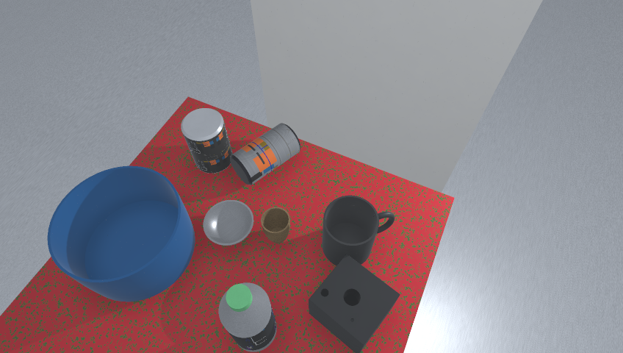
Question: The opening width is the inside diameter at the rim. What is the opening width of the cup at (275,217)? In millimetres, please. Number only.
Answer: 43

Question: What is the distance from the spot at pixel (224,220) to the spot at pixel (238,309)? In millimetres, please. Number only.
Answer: 269

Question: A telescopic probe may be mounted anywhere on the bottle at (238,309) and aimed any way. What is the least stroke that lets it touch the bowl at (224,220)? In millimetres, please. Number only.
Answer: 101

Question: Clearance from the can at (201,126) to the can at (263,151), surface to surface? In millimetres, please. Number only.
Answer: 10

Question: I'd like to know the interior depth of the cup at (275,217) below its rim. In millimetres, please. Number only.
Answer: 58

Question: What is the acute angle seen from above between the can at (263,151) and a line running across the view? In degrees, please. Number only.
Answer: 41

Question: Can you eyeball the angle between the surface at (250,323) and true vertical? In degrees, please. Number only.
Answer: 31

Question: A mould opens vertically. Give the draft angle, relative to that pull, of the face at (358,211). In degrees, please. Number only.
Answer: 0

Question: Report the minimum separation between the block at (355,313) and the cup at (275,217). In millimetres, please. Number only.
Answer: 103

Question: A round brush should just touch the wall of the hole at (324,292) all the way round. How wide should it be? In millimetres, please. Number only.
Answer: 12

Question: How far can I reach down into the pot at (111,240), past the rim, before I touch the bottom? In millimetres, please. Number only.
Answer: 103

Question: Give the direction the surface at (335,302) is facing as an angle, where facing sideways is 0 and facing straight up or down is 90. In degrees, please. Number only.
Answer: 90

